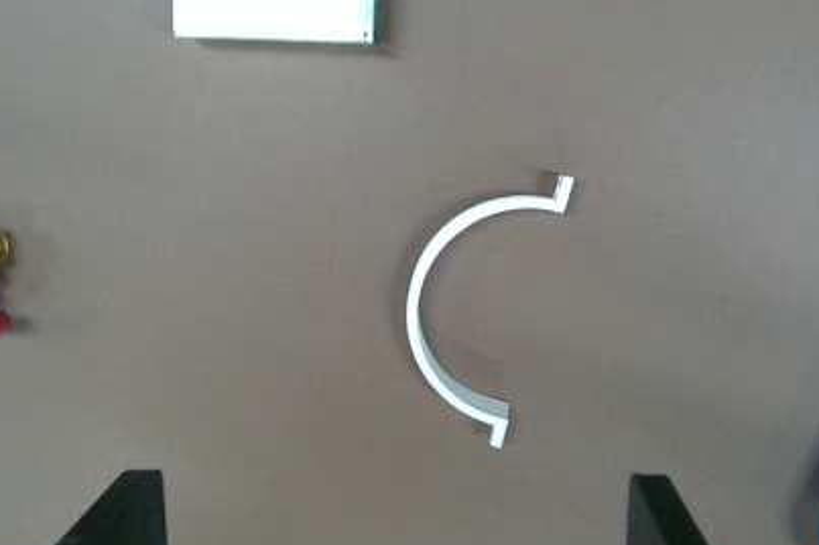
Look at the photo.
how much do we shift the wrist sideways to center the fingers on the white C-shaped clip It comes to 3.6 cm to the right.
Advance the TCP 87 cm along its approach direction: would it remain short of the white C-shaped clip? no
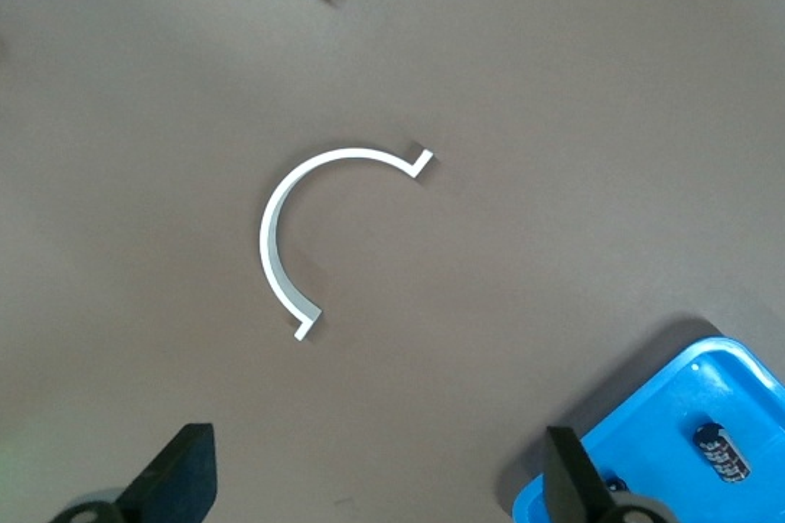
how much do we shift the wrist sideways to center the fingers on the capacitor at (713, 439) It comes to 27.8 cm to the right.
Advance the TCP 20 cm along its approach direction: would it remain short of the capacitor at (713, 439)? yes
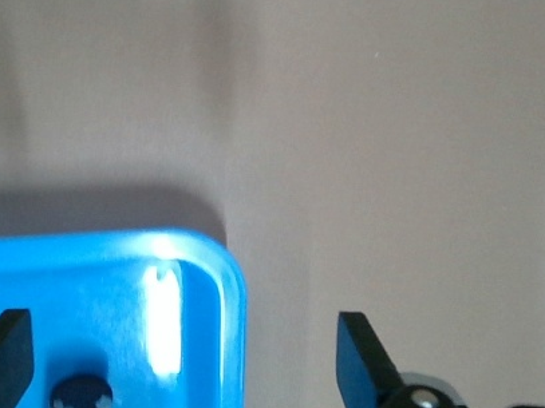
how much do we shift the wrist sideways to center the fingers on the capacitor It comes to 5.3 cm to the left.
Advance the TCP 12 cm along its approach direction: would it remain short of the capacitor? no
